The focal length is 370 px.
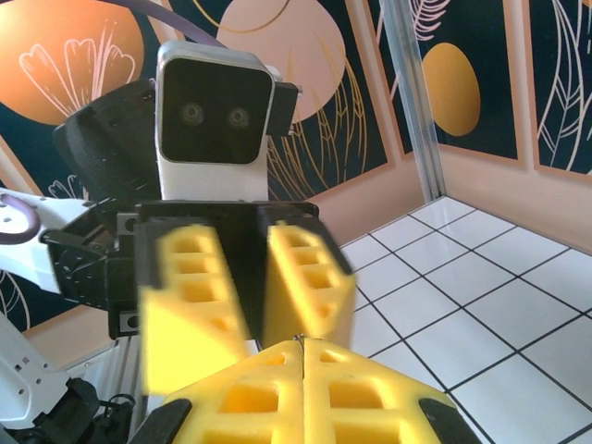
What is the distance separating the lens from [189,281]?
0.113 m

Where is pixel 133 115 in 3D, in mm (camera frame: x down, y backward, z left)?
(-64, -210, 94)

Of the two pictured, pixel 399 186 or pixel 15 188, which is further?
pixel 399 186

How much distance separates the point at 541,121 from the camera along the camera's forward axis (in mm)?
539

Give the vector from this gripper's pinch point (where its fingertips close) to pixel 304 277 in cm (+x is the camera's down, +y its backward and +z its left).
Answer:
(-1.6, -3.5, -0.1)

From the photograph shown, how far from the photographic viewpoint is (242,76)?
146 mm

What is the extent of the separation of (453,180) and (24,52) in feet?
2.758

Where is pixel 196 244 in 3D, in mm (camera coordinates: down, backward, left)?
(7, -134, 36)

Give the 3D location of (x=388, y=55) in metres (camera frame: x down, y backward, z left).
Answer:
(-0.351, -0.747, -0.190)

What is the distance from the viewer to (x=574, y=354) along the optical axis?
0.413 m

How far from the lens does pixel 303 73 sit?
71.6 centimetres

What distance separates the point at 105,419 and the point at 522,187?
0.776 m

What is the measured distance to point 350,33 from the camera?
71.4cm

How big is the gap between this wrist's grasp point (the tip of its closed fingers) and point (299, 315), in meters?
0.028

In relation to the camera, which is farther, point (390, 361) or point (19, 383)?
point (390, 361)

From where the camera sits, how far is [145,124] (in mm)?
213

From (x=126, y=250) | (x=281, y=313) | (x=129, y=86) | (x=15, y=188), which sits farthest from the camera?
(x=15, y=188)

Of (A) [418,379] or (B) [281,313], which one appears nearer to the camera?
(B) [281,313]

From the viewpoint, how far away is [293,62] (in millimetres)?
705

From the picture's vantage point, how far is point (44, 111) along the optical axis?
24.22 inches

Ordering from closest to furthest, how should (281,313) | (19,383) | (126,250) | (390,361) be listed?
(281,313) < (126,250) < (19,383) < (390,361)

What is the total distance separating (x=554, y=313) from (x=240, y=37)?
66.1cm

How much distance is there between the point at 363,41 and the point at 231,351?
0.763 m

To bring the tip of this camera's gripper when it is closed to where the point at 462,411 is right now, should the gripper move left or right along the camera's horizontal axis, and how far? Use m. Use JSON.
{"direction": "right", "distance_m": 0.183}

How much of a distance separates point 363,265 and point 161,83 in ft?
2.015

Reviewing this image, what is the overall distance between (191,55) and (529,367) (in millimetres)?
476

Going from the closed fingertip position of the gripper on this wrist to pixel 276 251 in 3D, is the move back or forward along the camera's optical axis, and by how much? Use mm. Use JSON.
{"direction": "forward", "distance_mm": 52}
